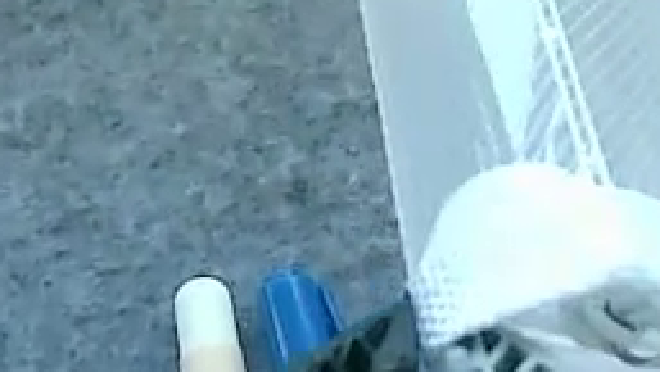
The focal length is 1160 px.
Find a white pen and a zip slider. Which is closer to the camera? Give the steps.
White pen: at (209, 347), depth ≈ 22.4 cm
Zip slider: at (625, 316), depth ≈ 12.4 cm
Depths: 12.4 < 22.4
Closer: zip slider
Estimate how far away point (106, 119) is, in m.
0.258
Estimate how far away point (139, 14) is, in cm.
27.2
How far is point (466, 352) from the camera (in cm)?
12.4
